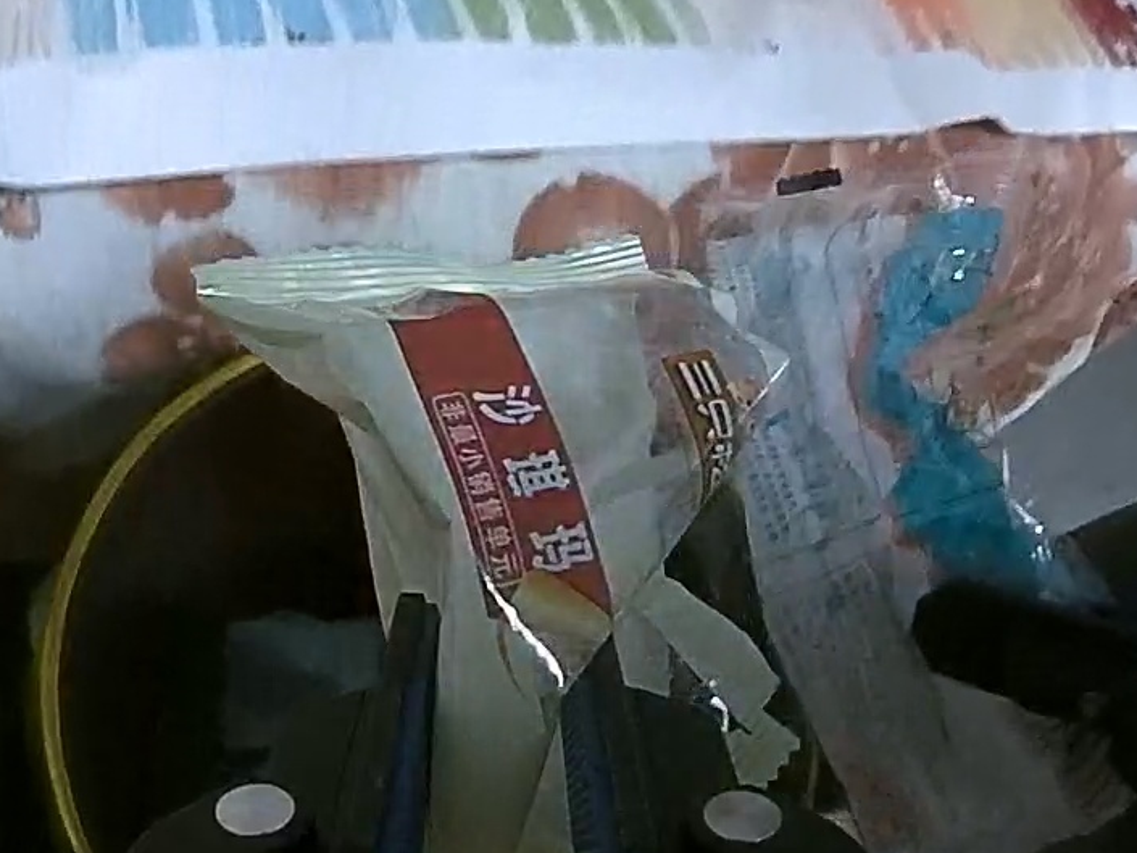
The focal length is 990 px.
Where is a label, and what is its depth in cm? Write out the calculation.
Location: (500, 439)
Opposite edges: (457, 489), (566, 449)
Apparent span = sqrt((566 - 457)**2 + (489 - 449)**2) = 116 px
Actual span ~ 1.3 cm
Depth = focal length * actual span / apparent span = 990 * 1.3 / 116 = 11.1 cm
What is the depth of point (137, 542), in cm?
28.6
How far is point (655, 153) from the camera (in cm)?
33.4
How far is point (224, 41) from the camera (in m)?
0.27
